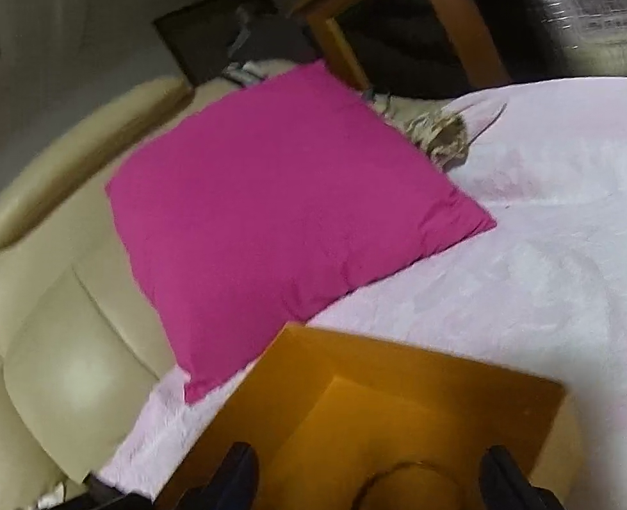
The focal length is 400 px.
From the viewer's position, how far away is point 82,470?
1.430ft

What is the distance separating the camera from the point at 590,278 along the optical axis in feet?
0.763

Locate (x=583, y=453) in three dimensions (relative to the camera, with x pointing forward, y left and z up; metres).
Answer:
(0.129, -0.121, -0.084)

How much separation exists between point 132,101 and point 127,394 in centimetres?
55.1

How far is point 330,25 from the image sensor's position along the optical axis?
0.869 m

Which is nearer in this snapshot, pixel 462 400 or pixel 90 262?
pixel 462 400

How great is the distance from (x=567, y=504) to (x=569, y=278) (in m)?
0.174

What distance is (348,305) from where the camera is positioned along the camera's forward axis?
1.267 ft

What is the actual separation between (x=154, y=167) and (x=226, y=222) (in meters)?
0.160

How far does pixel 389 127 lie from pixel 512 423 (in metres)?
0.391

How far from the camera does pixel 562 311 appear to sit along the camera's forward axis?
223 mm

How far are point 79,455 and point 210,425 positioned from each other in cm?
37.3

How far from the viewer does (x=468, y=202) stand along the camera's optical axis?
40.8cm

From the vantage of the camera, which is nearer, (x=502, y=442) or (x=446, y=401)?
(x=502, y=442)

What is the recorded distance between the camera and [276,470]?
0.244 m

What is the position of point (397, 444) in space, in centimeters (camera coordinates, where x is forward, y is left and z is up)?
(20.3, -4.7, -10.8)

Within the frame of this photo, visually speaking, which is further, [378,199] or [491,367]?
[378,199]

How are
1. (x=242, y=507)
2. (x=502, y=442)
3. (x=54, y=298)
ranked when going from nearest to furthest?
(x=242, y=507) < (x=502, y=442) < (x=54, y=298)

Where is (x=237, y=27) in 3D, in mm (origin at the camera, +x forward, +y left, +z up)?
(4203, 986, 2833)

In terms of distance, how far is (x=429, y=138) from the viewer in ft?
1.526

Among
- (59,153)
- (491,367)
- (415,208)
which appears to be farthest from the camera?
(59,153)

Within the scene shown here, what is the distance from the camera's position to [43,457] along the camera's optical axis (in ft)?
1.741

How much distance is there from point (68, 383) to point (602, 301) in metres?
0.611
